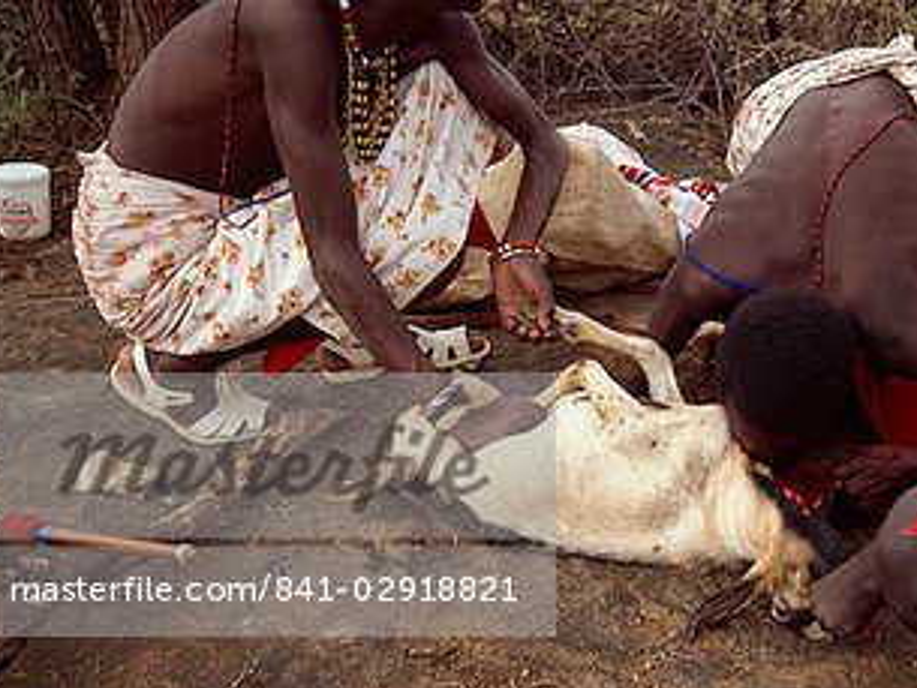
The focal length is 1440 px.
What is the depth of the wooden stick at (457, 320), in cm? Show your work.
Opposite edges: (407, 320), (499, 320)
True size: about 23.7 cm
Size in pixels = 499 - 407 = 92 px
Depth = focal length * true size / size in pixels = 1440 * 23.7 / 92 = 371.0 cm
